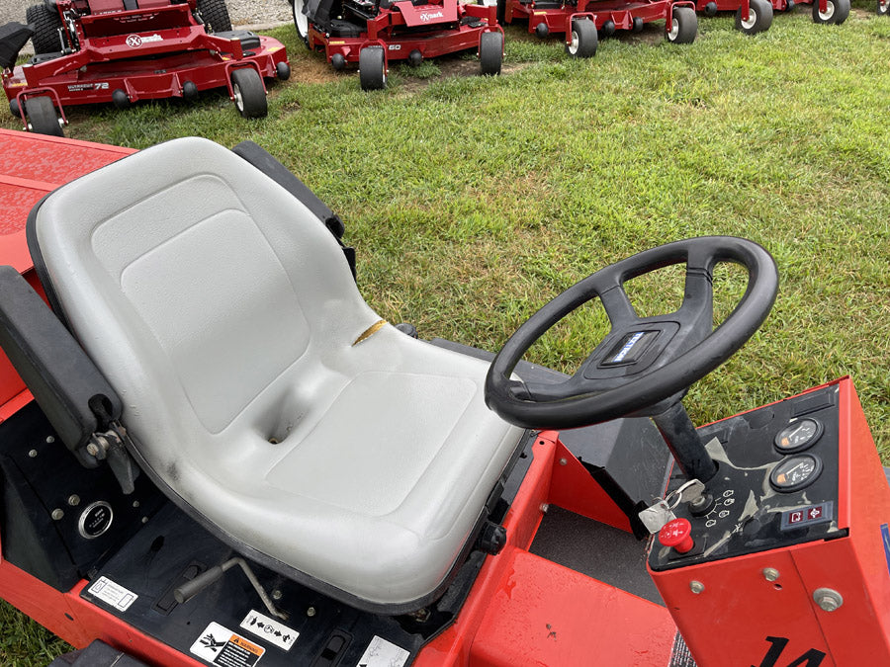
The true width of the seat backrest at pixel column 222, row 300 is 44 centimeters.
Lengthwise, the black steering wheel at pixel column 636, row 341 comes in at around 36 centimeters.
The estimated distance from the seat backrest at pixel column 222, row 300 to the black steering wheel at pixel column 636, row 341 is 60 centimeters.
